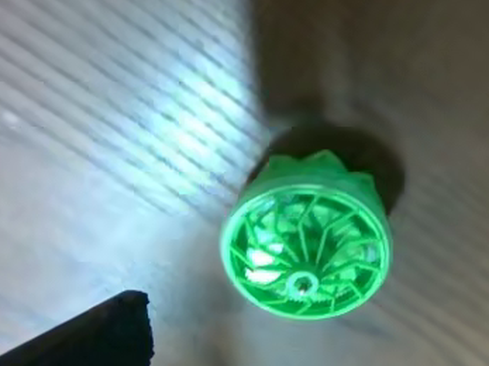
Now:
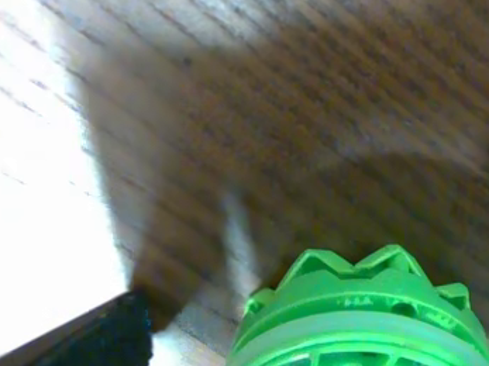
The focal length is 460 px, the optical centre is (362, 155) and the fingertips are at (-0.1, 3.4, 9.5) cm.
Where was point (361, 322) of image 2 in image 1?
[300, 179]
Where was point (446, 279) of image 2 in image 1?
[356, 169]
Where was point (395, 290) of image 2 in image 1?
[322, 167]
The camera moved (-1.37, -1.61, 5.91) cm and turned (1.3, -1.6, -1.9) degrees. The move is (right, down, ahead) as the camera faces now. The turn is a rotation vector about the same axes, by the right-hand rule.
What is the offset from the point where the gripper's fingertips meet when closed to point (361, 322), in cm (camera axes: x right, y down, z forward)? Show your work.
In image 1: (300, 179)
Lens distortion: small
With the camera's turn undone = (300, 179) rotated by (-1.3, 1.6, 1.9) degrees = (312, 188)
Shift in y = 188 − 322 = -134 px
Pixels from centre = 188 − 155 = 33 px
Depth = (focal length × move down − pixels from centre × move ahead) / shift = (460 × (-1.61) − 33 × 5.91) / (-134) = (-740.6 − 195.03) / (-134) = -935.63 / (-134) = 7.0 cm
Right of the camera = (x − centre x) × depth / focal length = (361 − 362) × 7.0 / 460 = 0.0 cm
Down from the camera = (y − centre y) × depth / focal length = (322 − 155) × 7.0 / 460 = 2.5 cm
Offset = (right, down, depth) − fingertips = (0.0, 2.5, 7.0) − (-0.1, 3.4, 9.5) = (0.1, -0.9, -2.5) cm
If I closed now, would that point be between the fingertips? no
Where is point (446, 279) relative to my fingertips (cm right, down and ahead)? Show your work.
In image 1: (356, 169)
Lens distortion: small
With the camera's turn undone = (356, 169) rotated by (-1.3, 1.6, 1.9) degrees = (368, 179)
Shift in y = 179 − 279 = -100 px
Pixels from centre = 179 − 155 = 24 px
Depth = (focal length × move down − pixels from centre × move ahead) / shift = (460 × (-1.61) − 24 × 5.91) / (-100) = (-740.6 − 141.84) / (-100) = -882.44 / (-100) = 8.8 cm
Right of the camera = (x − centre x) × depth / focal length = (446 − 362) × 8.8 / 460 = 1.6 cm
Down from the camera = (y − centre y) × depth / focal length = (279 − 155) × 8.8 / 460 = 2.4 cm
Offset = (right, down, depth) − fingertips = (1.6, 2.4, 8.8) − (-0.1, 3.4, 9.5) = (1.7, -1.0, -0.7) cm
If I closed now, would that point be between the fingertips? maybe
